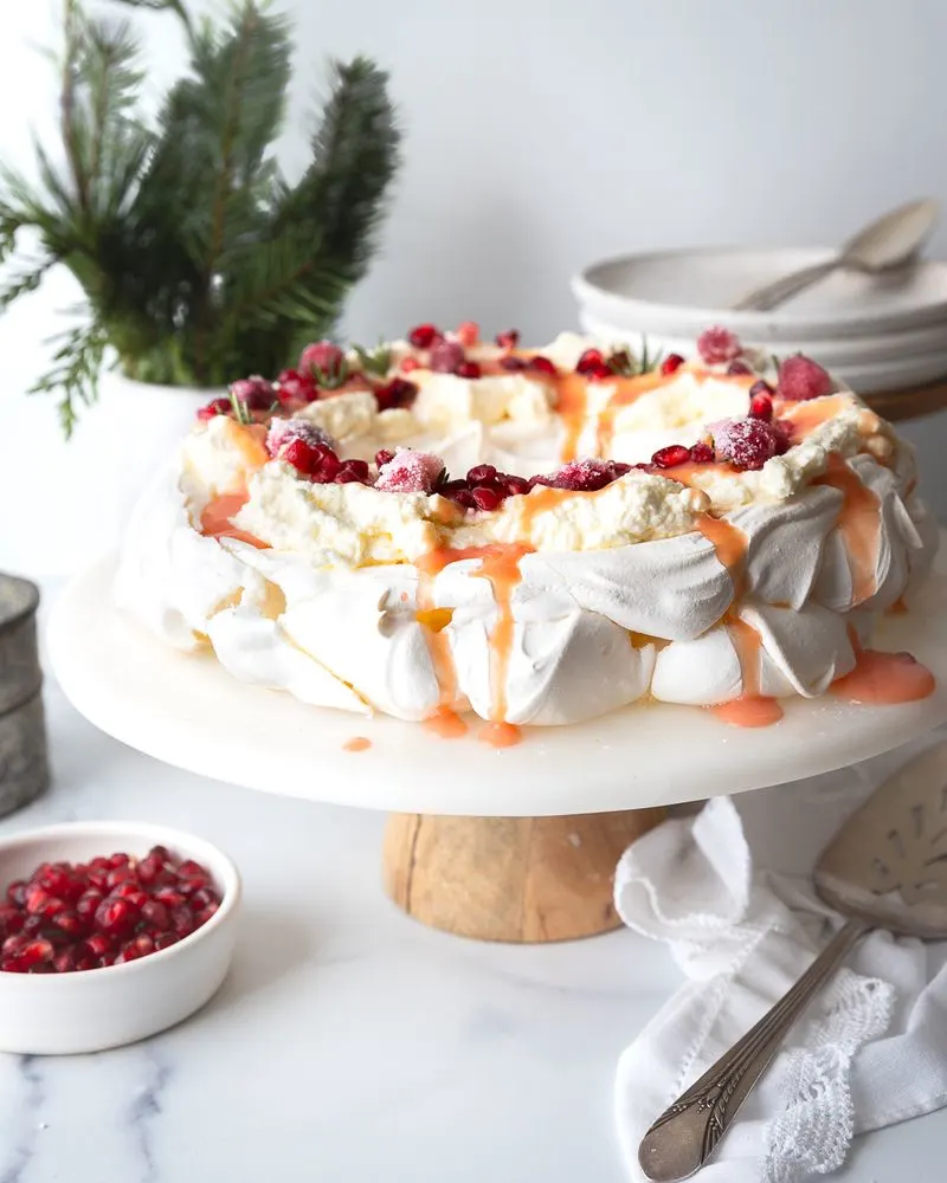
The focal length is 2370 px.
What's the depth of the silver spoon at x=856, y=254 in this frame?
Answer: ~1059 millimeters.
Farther one, the white ceramic vase at x=116, y=459 or the wooden cake stand base at x=510, y=872?
Answer: The white ceramic vase.
